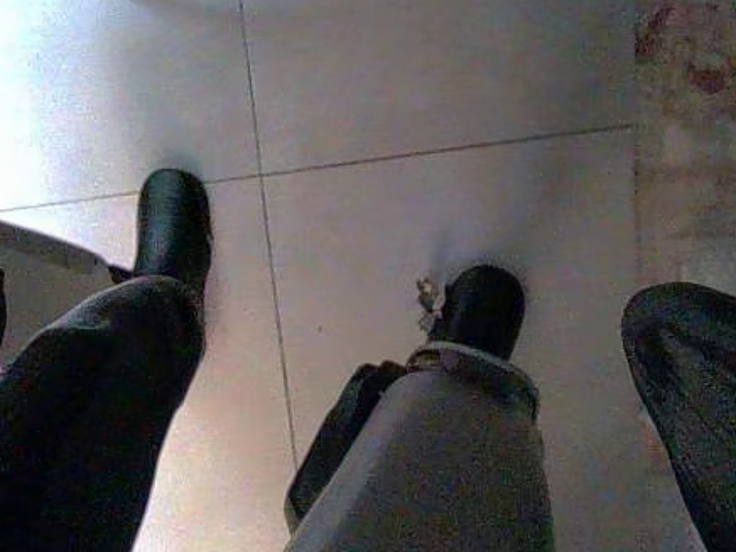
Operator: I'd like the distance from the camera to the spot at (330, 176).
A: 15.4 in B: 24.3 in C: 9.8 in D: 6.2 in
Robot: B
Operator: I'd like the distance from the camera to the spot at (726, 54).
A: 43.8 in B: 22.4 in
Robot: B
Operator: I'd like the distance from the camera to the spot at (718, 434).
A: 0.7 in B: 1.5 in C: 6.8 in D: 3.2 in
Robot: D
Operator: I'd like the distance from the camera to the spot at (676, 444).
A: 1.9 in B: 3.5 in
Robot: B
Operator: I'd like the distance from the camera to the spot at (235, 441).
A: 26.2 in B: 17.9 in
Robot: A
